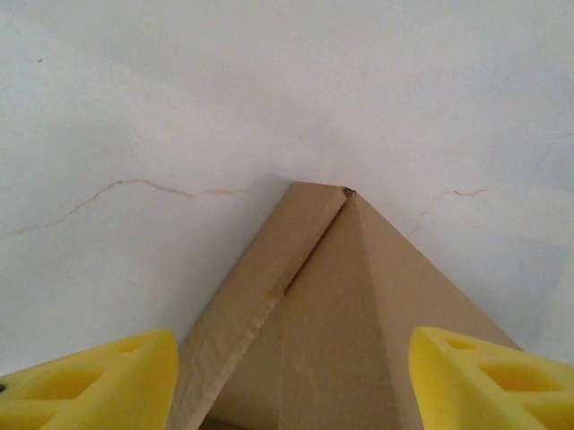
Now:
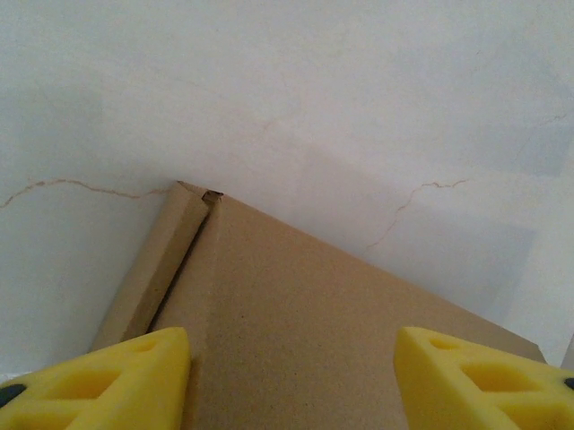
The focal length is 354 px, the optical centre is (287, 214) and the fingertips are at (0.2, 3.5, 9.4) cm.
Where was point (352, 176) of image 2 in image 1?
[379, 182]
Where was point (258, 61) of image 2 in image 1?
[294, 82]
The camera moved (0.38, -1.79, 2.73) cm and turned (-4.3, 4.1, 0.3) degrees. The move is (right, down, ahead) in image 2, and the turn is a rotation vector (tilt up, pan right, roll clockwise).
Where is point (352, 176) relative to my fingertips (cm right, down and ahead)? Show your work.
Same point in image 1: (379, 182)
Lens distortion: small
With the camera's turn undone = (379, 182) rotated by (4.3, -4.1, -0.3) degrees = (353, 155)
Shift in y = 155 − 176 = -21 px
Pixels from centre = 155 − 214 = -59 px
Depth = (focal length × move down − pixels from centre × move ahead) / shift = (354 × (-1.79) − (-59) × 2.73) / (-21) = (-633.66 − (-161.07)) / (-21) = -472.59 / (-21) = 22.5 cm
Right of the camera = (x − centre x) × depth / focal length = (352 − 287) × 22.5 / 354 = 4.1 cm
Down from the camera = (y − centre y) × depth / focal length = (176 − 214) × 22.5 / 354 = -2.4 cm
From the fingertips = (right, down, depth) − fingertips = (4.1, -2.4, 22.5) − (0.2, 3.5, 9.4) = (3.9, -5.9, 13.1) cm
Would closing now pinch that exact spot? no
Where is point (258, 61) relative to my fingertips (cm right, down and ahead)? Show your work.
Same point in image 1: (294, 82)
Lens distortion: small
With the camera's turn undone = (294, 82) rotated by (4.3, -4.1, -0.3) degrees = (268, 51)
Shift in x = 268 − 258 = 10 px
Pixels from centre = 268 − 287 = -19 px
Depth = (focal length × move right − pixels from centre × move ahead) / shift = (354 × 0.38 − (-19) × 2.73) / 10 = (134.52 − (-51.87)) / 10 = 186.39 / 10 = 18.6 cm
Right of the camera = (x − centre x) × depth / focal length = (258 − 287) × 18.6 / 354 = -1.5 cm
Down from the camera = (y − centre y) × depth / focal length = (61 − 214) × 18.6 / 354 = -8.0 cm
From the fingertips = (right, down, depth) − fingertips = (-1.5, -8.0, 18.6) − (0.2, 3.5, 9.4) = (-1.7, -11.5, 9.2) cm
Would closing now pinch that exact spot? no
